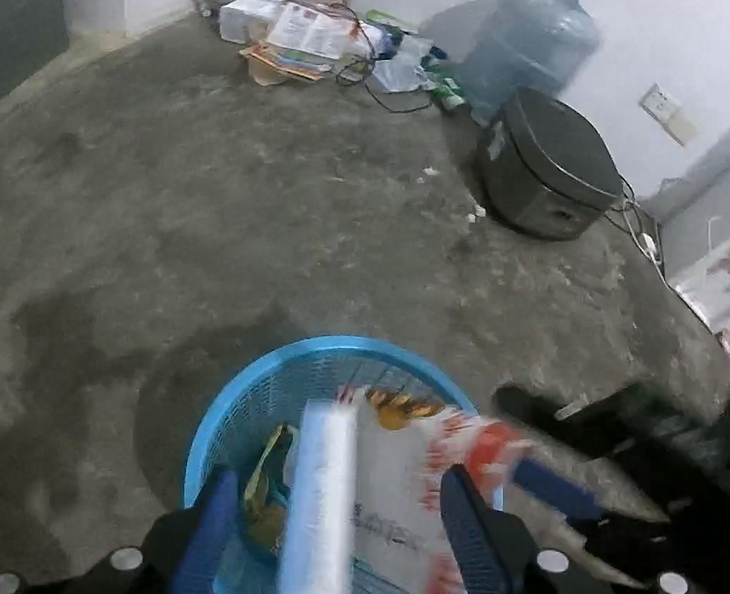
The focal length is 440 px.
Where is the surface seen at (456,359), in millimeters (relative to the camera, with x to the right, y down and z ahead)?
(146, 96, 679)

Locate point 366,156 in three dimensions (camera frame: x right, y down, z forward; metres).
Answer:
(0.006, -0.284, 0.851)

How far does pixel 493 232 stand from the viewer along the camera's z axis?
0.86 m

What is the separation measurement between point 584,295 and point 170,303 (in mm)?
803

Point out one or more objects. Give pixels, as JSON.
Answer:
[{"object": "red-and-white snack bag", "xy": [418, 483]}, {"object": "bright blue mesh plastic basket", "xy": [263, 376]}, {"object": "pale blue-and-white carton", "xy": [319, 518]}]

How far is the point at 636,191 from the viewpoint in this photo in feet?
3.82

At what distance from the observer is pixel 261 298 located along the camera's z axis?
62.9cm

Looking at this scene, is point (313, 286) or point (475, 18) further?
point (475, 18)

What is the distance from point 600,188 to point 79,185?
943 mm

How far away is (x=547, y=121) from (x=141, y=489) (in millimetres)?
942

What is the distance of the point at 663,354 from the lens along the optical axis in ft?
2.91

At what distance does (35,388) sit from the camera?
0.46m

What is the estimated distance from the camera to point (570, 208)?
778 millimetres

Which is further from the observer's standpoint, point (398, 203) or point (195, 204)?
point (398, 203)

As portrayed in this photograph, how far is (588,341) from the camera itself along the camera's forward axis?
805 mm

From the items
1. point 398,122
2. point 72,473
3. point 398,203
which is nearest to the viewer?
point 72,473

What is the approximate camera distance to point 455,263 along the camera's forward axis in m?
0.78

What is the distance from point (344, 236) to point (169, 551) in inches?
26.47
